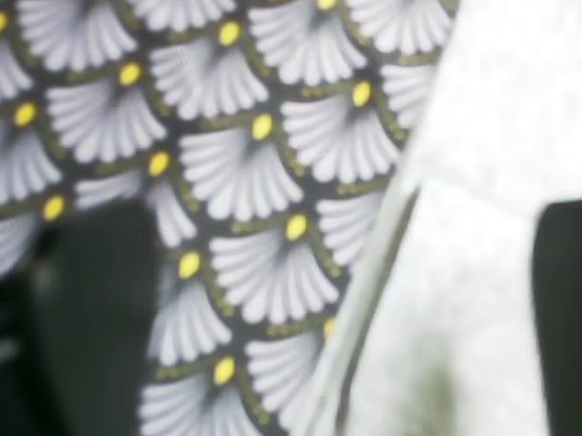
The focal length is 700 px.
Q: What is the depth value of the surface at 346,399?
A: 16.9 cm
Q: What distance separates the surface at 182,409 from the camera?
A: 17.0 cm
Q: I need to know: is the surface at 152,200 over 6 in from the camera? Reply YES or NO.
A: YES
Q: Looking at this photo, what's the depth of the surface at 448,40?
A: 19.4 cm
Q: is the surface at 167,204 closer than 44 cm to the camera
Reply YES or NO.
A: YES
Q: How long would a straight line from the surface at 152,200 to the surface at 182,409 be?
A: 5.4 cm
